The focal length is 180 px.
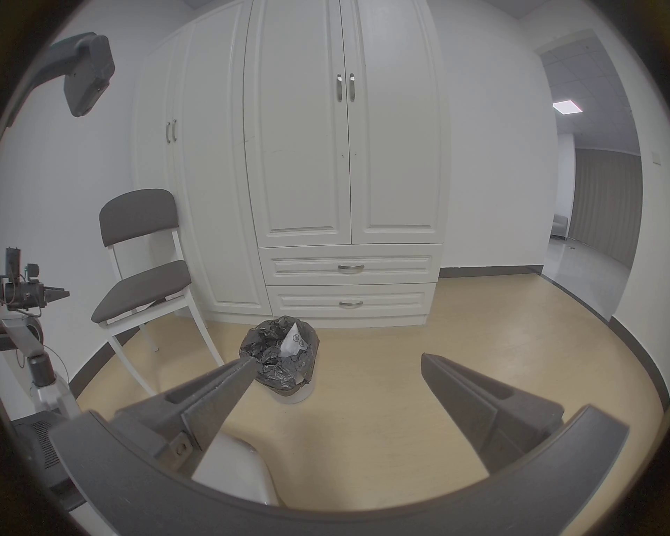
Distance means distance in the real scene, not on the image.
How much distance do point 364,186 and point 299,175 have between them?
244 millimetres

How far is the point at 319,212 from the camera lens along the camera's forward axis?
0.68 metres

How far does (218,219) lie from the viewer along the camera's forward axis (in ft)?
2.29

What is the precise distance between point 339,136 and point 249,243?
0.56 meters

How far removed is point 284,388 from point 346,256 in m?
0.52

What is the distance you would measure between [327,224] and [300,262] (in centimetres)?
20.1

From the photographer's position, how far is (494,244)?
1187 millimetres

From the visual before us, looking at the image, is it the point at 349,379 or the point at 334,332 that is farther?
the point at 334,332

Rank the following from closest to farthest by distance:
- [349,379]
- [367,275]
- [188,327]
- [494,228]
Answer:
[349,379]
[367,275]
[188,327]
[494,228]

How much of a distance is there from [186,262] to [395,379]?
3.727 ft

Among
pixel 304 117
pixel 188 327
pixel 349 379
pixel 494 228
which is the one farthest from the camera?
pixel 494 228

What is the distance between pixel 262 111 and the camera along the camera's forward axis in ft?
1.70

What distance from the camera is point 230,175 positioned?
2.035ft

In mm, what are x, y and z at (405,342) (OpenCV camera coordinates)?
(336, 351, 794)

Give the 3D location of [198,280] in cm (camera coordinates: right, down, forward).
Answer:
(-74.1, 6.6, 83.4)

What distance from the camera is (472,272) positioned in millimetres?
1302

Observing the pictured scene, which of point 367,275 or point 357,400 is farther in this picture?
point 367,275

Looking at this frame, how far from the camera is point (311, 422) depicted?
480 millimetres

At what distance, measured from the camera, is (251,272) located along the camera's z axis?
79.4 centimetres

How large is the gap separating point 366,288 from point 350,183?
444mm

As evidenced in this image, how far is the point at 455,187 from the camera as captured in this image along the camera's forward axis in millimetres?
1046

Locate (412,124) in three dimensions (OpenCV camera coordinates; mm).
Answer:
(280, -521, 519)
